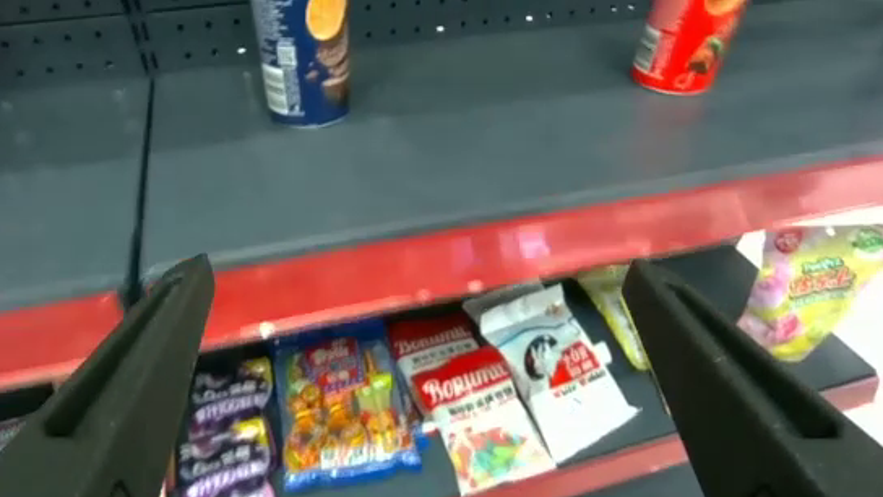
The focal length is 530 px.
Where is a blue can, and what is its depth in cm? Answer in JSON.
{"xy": [302, 23], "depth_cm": 35.7}
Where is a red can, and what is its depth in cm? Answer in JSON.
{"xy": [692, 23], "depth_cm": 40.6}
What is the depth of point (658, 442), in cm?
67.4
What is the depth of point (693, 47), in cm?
41.6
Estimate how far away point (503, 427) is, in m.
0.65
